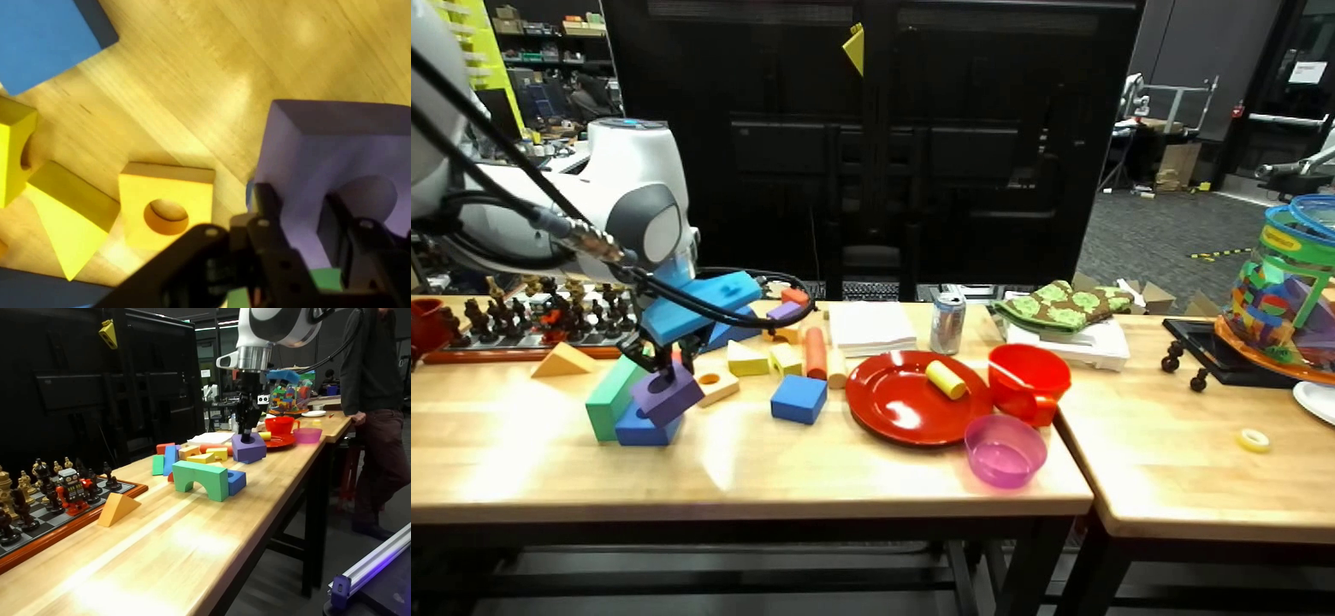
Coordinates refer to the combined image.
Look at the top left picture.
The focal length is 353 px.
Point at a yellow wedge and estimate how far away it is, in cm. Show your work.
Pixel: (72, 227)
Edge pixels: (30, 201), (100, 245)
Span in pixels = √((100 − 30)² + (245 − 201)²) = 83 px
Physical span ≈ 6.4 cm
Depth = focal length × physical span / span in pixels = 353 × 6.4 / 83 = 27.2 cm
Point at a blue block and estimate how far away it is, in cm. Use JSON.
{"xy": [25, 40], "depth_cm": 21.8}
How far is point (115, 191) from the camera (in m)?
0.32
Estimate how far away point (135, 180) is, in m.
0.28
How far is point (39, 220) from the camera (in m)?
0.34
